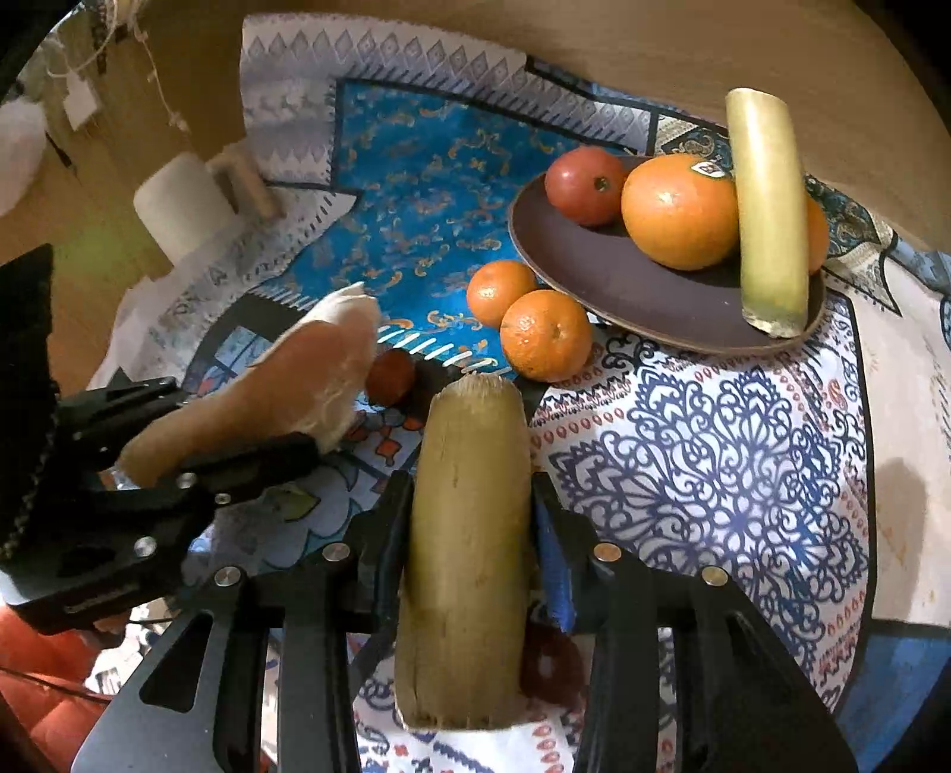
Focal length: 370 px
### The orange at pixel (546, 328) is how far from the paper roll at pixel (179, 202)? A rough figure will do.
33 cm

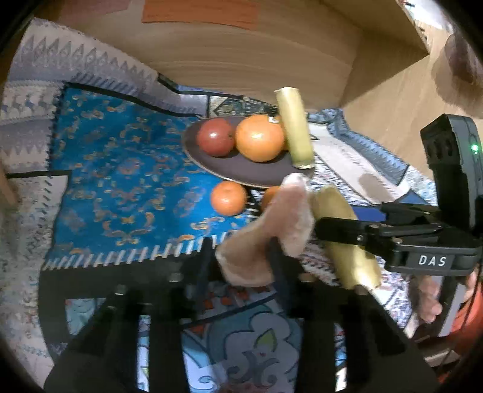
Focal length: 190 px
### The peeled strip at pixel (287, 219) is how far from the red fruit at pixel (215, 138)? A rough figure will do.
13 cm

